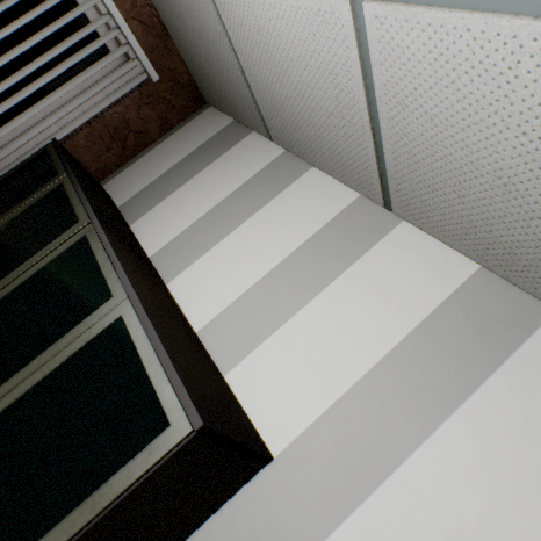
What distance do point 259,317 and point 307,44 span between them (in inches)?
45.5

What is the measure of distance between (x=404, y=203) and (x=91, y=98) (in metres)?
2.25

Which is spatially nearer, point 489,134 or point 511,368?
point 489,134

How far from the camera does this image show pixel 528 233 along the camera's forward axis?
1163mm

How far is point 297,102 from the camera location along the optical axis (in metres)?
1.74

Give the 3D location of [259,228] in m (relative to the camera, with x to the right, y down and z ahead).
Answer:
(-0.06, -0.24, 2.03)

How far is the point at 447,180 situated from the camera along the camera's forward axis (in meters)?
1.28

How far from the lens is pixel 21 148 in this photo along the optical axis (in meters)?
2.44

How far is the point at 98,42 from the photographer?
2.25 metres

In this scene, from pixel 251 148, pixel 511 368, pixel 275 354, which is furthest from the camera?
pixel 251 148

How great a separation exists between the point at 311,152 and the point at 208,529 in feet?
5.69

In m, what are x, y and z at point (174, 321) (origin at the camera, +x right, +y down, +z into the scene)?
(-0.39, 0.20, 1.53)

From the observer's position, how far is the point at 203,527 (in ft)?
4.46

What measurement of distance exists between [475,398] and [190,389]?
0.93 m

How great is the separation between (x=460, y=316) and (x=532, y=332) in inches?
8.7

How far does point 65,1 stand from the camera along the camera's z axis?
7.43 ft

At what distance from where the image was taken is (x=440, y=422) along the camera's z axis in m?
1.29

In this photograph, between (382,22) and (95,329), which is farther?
(95,329)

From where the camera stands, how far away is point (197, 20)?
1.98 meters

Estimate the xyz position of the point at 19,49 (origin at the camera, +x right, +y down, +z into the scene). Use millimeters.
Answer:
(-1482, -1306, 2047)

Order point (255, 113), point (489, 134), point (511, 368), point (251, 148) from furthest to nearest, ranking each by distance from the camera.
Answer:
point (251, 148) > point (255, 113) > point (511, 368) > point (489, 134)

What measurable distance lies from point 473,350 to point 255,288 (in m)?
0.93

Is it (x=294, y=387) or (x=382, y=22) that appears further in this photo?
(x=294, y=387)
